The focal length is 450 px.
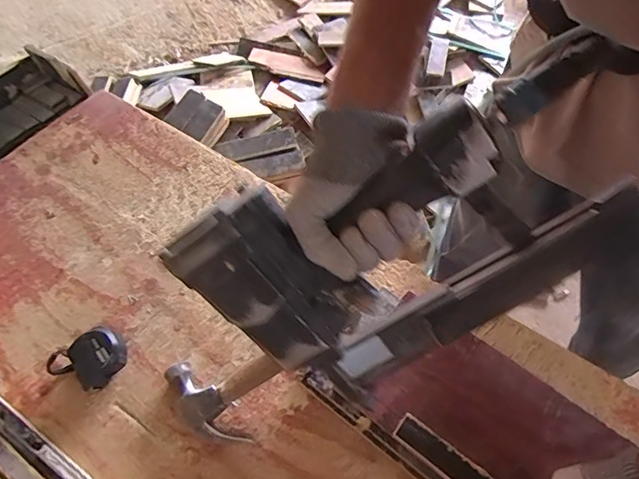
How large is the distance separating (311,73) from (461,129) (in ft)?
5.136

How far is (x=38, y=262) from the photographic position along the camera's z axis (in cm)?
68.2

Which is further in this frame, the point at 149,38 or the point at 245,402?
the point at 149,38

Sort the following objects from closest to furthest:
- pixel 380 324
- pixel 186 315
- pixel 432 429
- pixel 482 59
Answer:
1. pixel 380 324
2. pixel 432 429
3. pixel 186 315
4. pixel 482 59

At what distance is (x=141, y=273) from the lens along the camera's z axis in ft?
2.194

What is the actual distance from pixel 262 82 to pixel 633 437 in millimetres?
1560

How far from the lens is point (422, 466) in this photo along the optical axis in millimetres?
467

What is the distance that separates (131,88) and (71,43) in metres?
0.640

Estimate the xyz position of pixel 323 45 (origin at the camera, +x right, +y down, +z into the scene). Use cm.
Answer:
(1.8, -75.9, 177.0)

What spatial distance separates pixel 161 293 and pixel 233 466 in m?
0.250

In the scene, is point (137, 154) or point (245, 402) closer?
point (245, 402)

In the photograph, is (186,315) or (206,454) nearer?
(206,454)

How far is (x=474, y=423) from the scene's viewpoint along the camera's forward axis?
47.7 cm

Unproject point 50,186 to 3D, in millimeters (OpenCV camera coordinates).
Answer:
(-423, -83, 757)

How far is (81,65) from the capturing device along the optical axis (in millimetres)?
1863

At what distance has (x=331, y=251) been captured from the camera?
0.335m

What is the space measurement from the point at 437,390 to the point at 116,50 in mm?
1966

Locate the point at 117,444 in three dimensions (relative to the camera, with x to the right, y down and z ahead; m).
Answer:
(-0.233, 0.239, 0.551)

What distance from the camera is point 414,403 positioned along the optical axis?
48.6 centimetres

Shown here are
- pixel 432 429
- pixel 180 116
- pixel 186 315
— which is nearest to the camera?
pixel 432 429

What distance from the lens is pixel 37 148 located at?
79.9cm

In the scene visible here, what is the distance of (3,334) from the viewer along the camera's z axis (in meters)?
0.629

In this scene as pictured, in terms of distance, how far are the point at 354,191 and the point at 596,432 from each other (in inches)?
15.19
